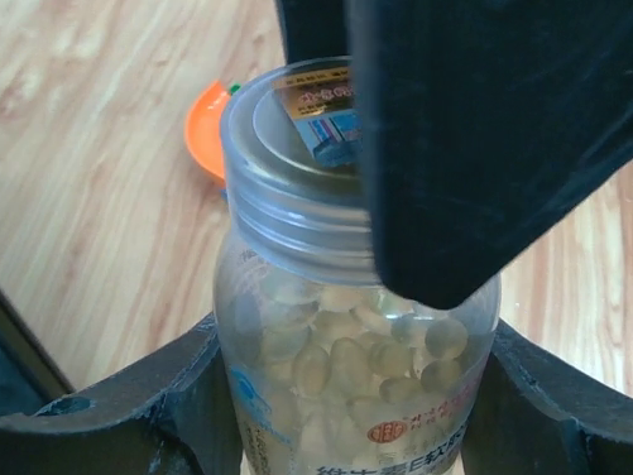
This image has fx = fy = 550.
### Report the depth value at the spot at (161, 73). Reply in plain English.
I'd estimate 46.4 cm.

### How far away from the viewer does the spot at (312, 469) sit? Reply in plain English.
Its depth is about 9.6 cm.

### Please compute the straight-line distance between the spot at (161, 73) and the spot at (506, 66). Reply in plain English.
roughly 46.1 cm

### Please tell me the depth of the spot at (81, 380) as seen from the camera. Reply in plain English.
35.4 cm, roughly.

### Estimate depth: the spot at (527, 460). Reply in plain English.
Depth: 8.2 cm.

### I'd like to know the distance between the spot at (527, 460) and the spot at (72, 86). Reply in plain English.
Best guess: 47.6 cm.

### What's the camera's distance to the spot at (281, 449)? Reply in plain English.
Around 9.7 cm.

